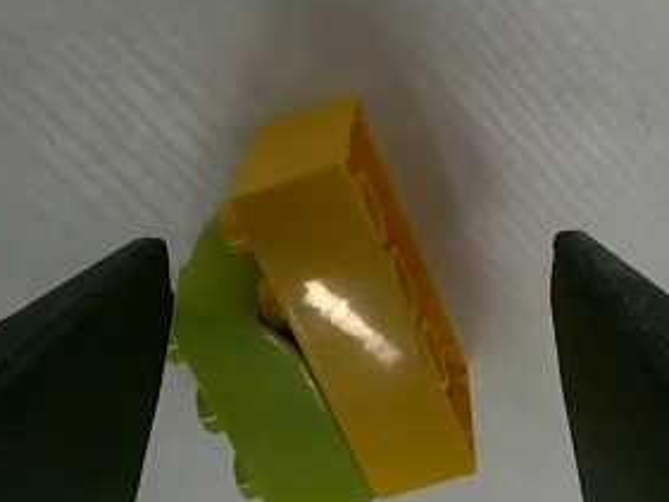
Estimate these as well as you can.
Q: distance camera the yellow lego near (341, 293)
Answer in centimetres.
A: 15.4 centimetres
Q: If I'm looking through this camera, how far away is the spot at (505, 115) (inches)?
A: 6.7 inches
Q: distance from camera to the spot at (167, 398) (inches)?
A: 8.1 inches
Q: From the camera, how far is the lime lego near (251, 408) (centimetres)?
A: 16.7 centimetres
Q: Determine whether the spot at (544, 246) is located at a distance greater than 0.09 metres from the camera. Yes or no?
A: yes
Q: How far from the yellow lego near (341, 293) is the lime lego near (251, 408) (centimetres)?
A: 2.8 centimetres
